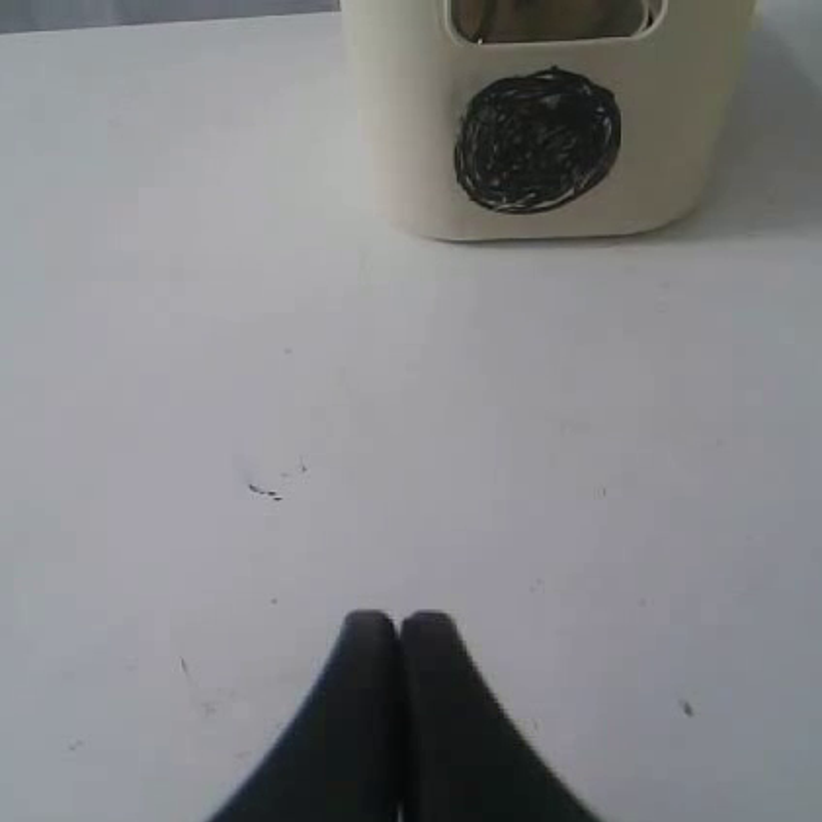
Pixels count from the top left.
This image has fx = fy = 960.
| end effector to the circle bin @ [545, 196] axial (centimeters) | 29 |
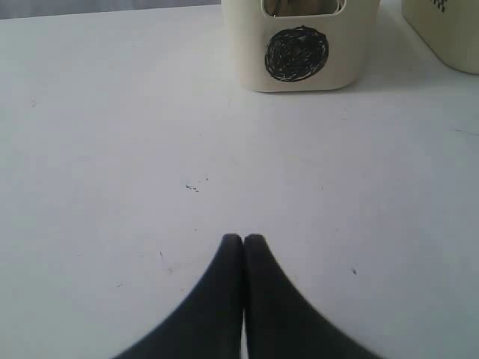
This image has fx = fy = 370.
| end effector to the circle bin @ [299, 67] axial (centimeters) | 28 |
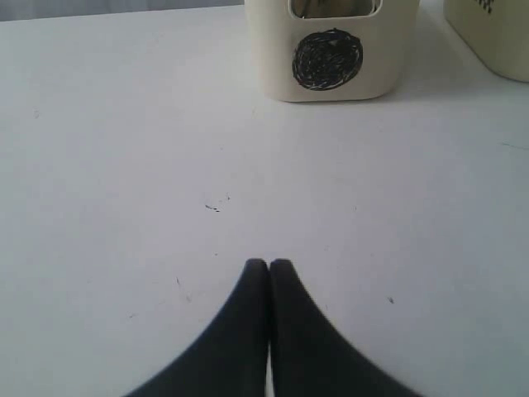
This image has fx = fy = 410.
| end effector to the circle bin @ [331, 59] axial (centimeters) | 30 |
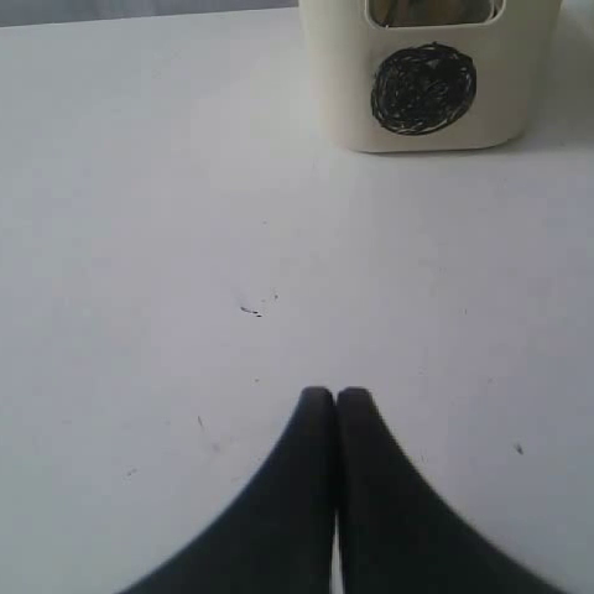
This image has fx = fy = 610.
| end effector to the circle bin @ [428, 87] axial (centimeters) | 28 |
